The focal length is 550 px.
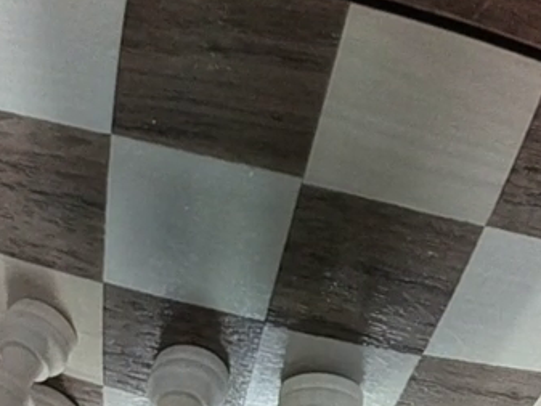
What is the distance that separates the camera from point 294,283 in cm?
9.4

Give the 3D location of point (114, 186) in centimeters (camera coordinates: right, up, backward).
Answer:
(-2.5, 0.3, -8.8)

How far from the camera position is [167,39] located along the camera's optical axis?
75mm

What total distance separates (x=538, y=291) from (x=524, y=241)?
12 mm

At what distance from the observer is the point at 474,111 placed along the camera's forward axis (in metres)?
0.076

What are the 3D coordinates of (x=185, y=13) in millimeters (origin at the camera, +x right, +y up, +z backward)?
(-12, 26, -73)

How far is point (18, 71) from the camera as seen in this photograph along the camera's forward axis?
0.080 meters

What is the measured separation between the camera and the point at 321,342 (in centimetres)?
10.0

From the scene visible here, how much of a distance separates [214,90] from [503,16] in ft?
0.139

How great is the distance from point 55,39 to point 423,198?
6.1cm

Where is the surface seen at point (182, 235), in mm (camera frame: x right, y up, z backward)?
(-15, -5, -91)

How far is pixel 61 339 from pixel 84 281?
0.014 metres

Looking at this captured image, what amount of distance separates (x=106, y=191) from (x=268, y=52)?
0.036 metres

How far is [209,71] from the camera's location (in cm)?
7.7

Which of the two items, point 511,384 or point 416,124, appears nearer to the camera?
point 416,124

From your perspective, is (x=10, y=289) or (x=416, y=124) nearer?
(x=416, y=124)

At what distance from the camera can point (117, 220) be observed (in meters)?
0.091

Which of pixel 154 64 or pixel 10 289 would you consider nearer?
pixel 154 64

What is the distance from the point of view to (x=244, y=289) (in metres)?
0.096

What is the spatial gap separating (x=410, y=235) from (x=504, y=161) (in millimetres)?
19

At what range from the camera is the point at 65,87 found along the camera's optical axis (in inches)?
3.16
